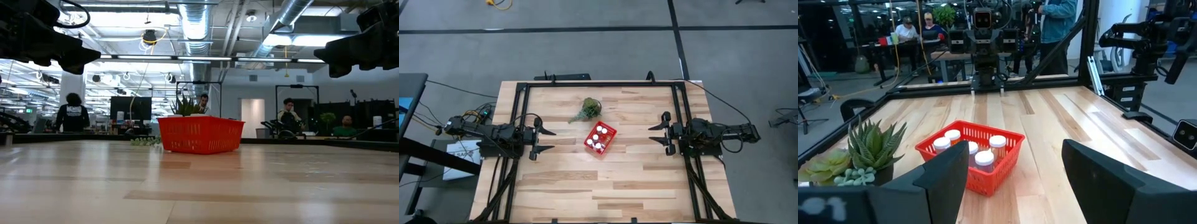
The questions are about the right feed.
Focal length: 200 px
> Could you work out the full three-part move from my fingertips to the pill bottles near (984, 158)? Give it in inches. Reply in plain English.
1.2 inches left, 3.9 inches down and 5.9 inches forward to reach the pill bottles near (984, 158).
